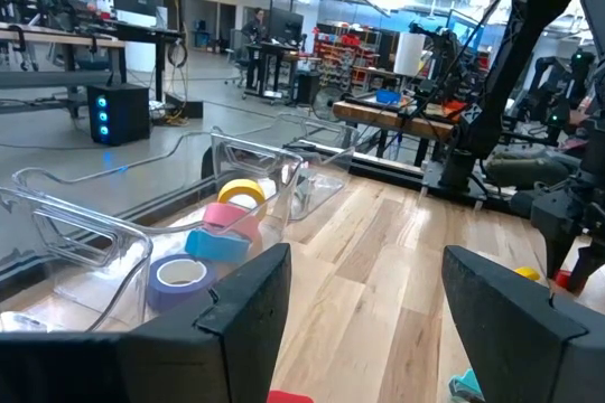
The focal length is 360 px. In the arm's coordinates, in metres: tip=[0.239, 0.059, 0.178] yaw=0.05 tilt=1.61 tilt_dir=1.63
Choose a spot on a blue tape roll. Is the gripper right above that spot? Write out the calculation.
Blue tape roll: at (180, 275)
Going straight down, the gripper lands: below the picture
Gap right in the picture ≈ -0.132 m
Gap up in the picture ≈ 0.196 m
Picture right, in the arm's axes = (cos(yaw), sin(yaw)) = (cos(0.05), sin(0.05)) = (0.999, 0.050)
Picture up, in the arm's axes = (-sin(yaw), cos(yaw)) = (-0.050, 0.999)
Move = gap right × picture right + gap up × picture up = -0.132 × (0.999, 0.050) + 0.196 × (-0.050, 0.999) = (-0.142, 0.189) m
New position = tip + move = (0.239, 0.059) + (-0.142, 0.189) = (0.097, 0.248) m
Distance to move = √((-0.142)² + 0.189²) = 0.236 m
Lined up (within 0.02 m)? 0.236 ≥ 0.02, so no
